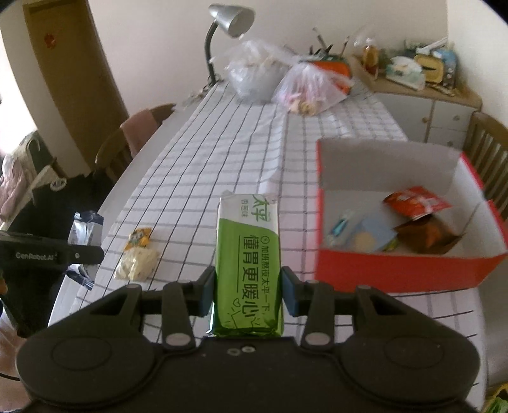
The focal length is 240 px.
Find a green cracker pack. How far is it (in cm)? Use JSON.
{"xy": [248, 263], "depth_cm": 12.3}
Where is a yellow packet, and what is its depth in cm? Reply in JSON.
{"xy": [139, 237], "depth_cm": 39.0}
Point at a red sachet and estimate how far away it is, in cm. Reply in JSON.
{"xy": [416, 201], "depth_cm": 28.9}
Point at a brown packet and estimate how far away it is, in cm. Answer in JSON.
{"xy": [428, 235], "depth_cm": 24.6}
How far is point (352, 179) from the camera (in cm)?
38.5
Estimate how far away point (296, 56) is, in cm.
65.4
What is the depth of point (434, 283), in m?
0.227
